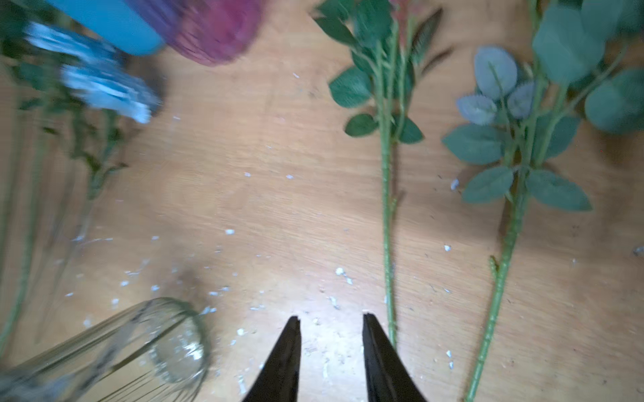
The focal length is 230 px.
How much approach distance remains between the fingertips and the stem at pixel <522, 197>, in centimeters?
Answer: About 7.3 cm
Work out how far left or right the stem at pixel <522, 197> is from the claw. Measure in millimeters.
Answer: Right: 130 mm
